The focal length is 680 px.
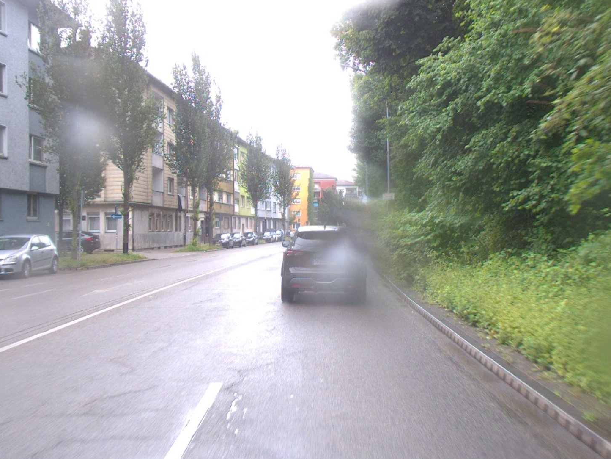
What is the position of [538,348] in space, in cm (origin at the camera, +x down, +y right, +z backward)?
(123, 254, -735)

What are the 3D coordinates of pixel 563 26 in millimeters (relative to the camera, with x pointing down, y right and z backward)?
(-1494, 1993, -5214)

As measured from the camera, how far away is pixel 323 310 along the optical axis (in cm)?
1338

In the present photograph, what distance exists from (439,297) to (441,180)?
388cm

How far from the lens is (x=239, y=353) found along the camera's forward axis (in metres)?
8.59

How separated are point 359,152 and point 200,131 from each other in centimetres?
1361

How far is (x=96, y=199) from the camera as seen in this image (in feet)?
141

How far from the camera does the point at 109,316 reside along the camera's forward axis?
12279 mm

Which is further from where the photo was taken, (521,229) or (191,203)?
(191,203)

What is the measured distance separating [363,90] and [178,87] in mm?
18370

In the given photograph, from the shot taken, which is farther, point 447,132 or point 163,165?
point 163,165

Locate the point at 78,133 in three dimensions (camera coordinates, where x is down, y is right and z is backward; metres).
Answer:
(-3.97, -9.88, -30.05)

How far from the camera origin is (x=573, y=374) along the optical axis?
251 inches

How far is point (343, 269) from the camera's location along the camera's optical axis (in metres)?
13.4

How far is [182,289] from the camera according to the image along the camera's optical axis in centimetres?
1749

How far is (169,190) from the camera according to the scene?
60.4m

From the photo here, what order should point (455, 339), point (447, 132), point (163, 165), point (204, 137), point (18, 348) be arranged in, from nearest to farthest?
point (18, 348), point (455, 339), point (447, 132), point (204, 137), point (163, 165)

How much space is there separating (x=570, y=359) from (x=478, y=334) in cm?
251

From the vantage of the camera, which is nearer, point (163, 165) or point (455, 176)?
point (455, 176)

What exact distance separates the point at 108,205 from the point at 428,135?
3956 centimetres

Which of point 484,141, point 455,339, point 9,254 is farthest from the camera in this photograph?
point 9,254

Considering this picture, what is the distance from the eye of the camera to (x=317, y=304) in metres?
13.9

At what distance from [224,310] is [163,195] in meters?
46.2
